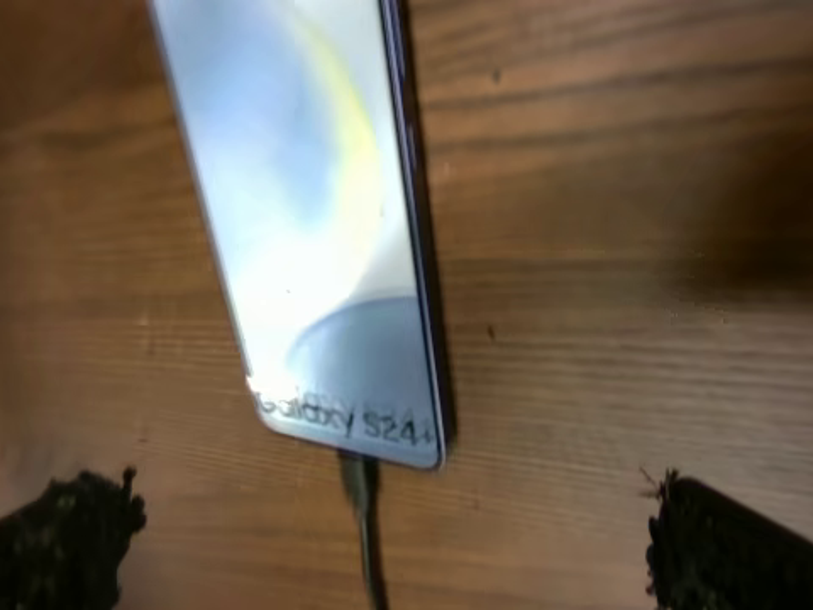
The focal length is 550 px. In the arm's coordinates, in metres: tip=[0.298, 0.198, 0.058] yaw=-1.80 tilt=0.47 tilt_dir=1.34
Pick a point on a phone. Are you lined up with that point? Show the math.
Phone: at (292, 85)
Going straight down, the gripper lands at: (515, 333)
Offset right in the picture ~ -0.064 m
Offset up in the picture ~ 0.063 m
Picture right, in the arm's axes = (cos(yaw), sin(yaw)) = (cos(-1.80), sin(-1.80)) = (-0.227, -0.974)
Picture up, in the arm's axes = (-sin(yaw), cos(yaw)) = (0.974, -0.227)
Move = offset right * picture right + offset up * picture up = -0.064 * (-0.227, -0.974) + 0.063 * (0.974, -0.227) = (0.076, 0.048) m
Target = tip + move = (0.298, 0.198) + (0.076, 0.048) = (0.374, 0.246) m
Distance to move = sqrt(0.076**2 + 0.048**2) = 0.090 m
Lined up (within 0.02 m)? 0.090 >= 0.02, so no
